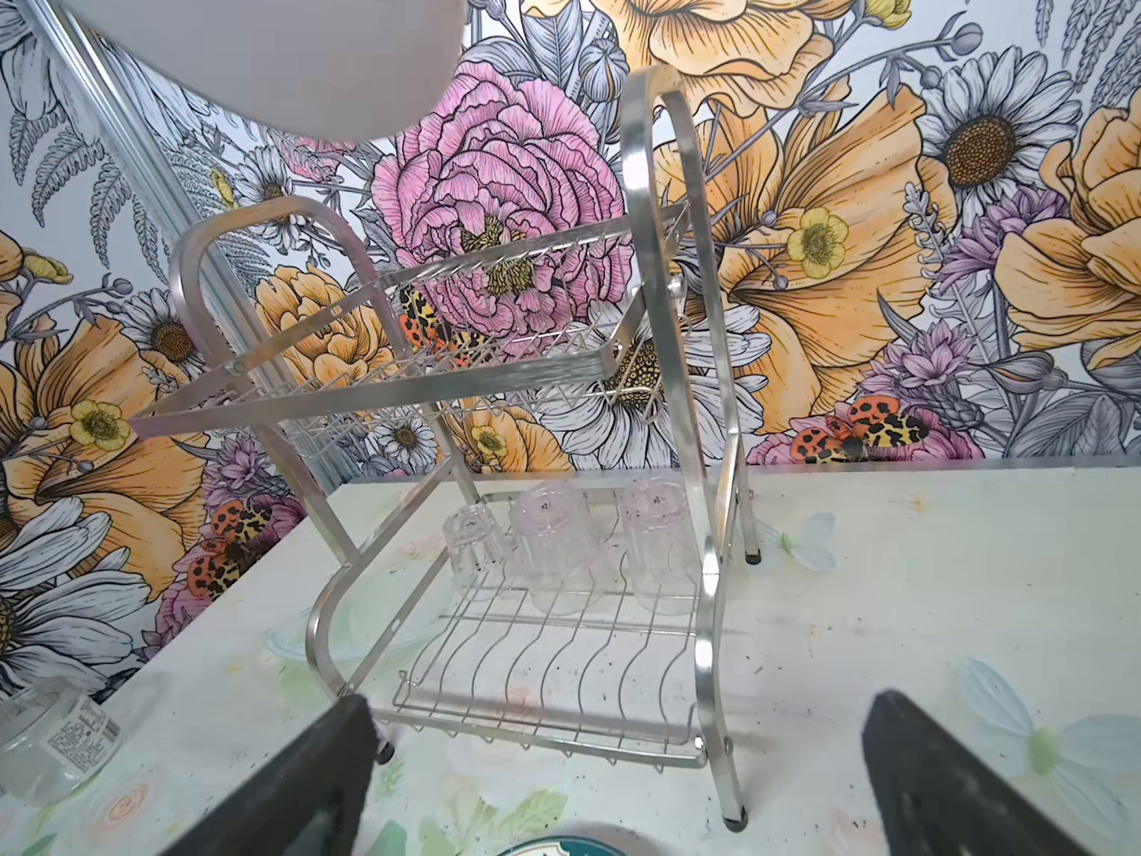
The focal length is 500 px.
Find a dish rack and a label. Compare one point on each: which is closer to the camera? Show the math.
Dish rack: pixel (601, 682), depth ≈ 45.8 cm
Label: pixel (82, 738), depth ≈ 50.4 cm
Compare the depths: 45.8 < 50.4
Closer: dish rack
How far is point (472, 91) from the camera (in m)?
0.551
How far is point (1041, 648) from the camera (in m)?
0.386
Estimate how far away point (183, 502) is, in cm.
74.2
